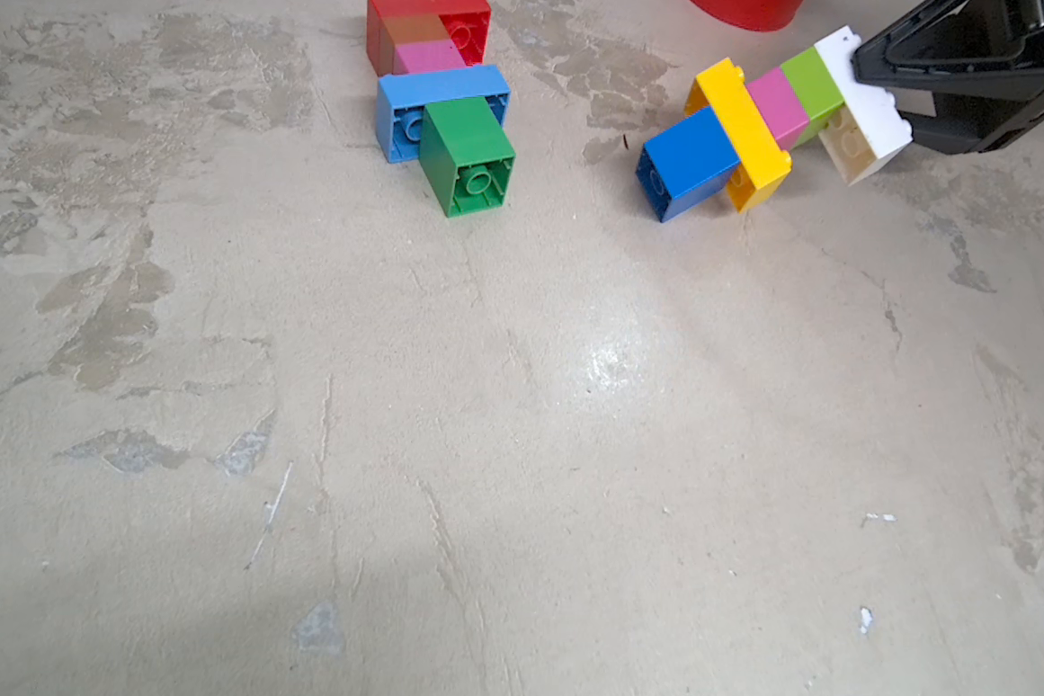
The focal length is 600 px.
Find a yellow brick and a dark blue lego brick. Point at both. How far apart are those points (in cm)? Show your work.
Yellow brick: pixel (721, 92), depth ≈ 31.0 cm
Dark blue lego brick: pixel (685, 166), depth ≈ 30.2 cm
Gap in the image plane ≈ 4.4 cm
Depth gap = 31.0 - 30.2 = 0.8 cm
Total distance = √(gap in the image plane² + depth gap²) = √(4.4² + 0.8²) = 4.5 cm
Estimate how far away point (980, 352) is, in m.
0.34
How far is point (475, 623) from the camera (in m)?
0.22
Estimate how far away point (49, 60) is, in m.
0.29
